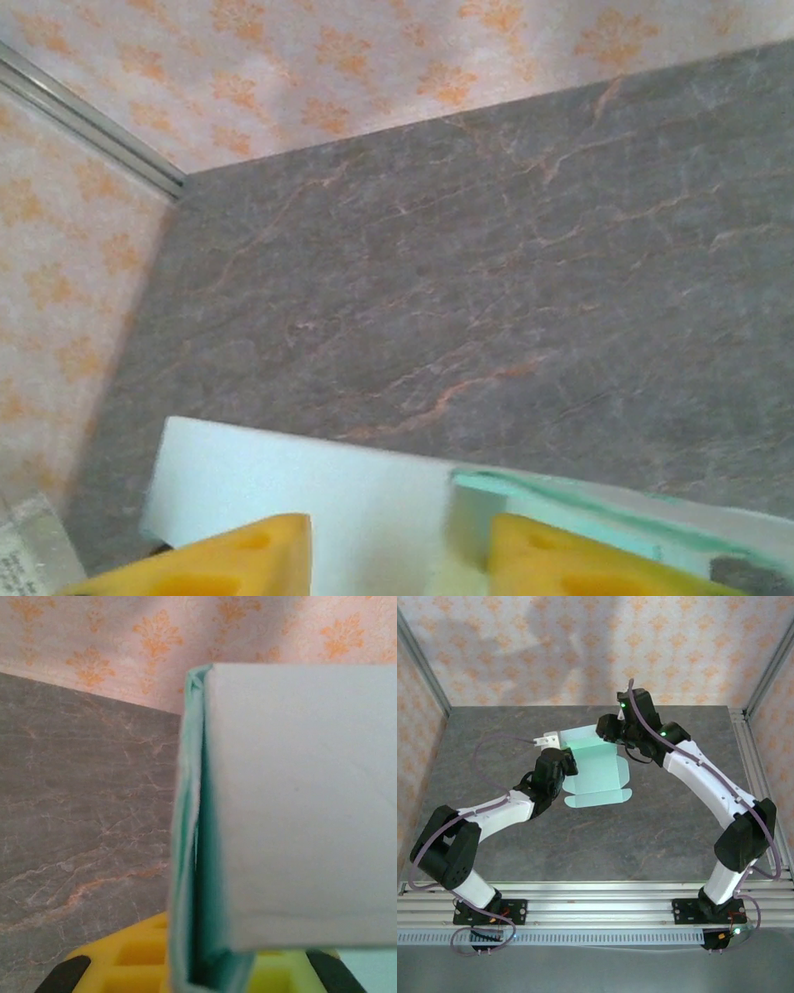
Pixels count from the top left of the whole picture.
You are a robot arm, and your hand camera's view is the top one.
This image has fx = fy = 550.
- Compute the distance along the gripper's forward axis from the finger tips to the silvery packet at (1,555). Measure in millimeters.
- 37 mm
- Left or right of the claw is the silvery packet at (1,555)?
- left
